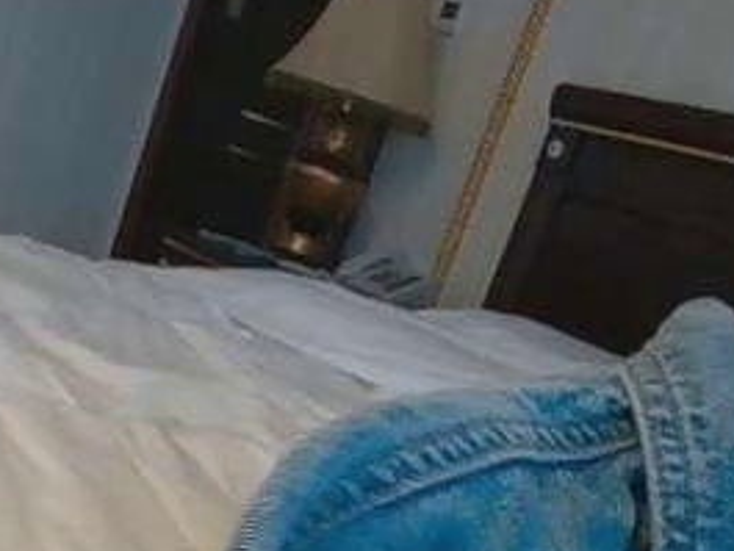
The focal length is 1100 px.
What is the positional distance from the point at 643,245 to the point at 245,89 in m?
1.87

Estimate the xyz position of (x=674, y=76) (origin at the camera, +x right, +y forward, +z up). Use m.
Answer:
(0.628, 2.469, 0.405)

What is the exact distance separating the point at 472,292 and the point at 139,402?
6.359 feet

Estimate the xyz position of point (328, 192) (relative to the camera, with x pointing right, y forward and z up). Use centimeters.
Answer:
(-10.3, 278.2, 20.2)

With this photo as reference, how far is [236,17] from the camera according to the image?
3.83 metres

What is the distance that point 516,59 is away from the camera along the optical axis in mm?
2779

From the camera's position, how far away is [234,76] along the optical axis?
12.596ft

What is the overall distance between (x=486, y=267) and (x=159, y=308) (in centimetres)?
140.0

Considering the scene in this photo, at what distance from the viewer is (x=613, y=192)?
2456 millimetres

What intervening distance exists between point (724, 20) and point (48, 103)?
215.3 cm

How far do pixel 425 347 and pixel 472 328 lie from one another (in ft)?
2.15

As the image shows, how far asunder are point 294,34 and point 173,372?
9.939 feet

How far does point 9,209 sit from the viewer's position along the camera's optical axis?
3640mm

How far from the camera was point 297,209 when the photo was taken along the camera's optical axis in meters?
2.82

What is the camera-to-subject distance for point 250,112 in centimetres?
385.7

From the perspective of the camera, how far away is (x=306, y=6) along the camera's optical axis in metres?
3.83

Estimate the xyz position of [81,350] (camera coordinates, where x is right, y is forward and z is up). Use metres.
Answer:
(-0.250, 0.935, -0.064)

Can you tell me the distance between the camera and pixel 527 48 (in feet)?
9.04
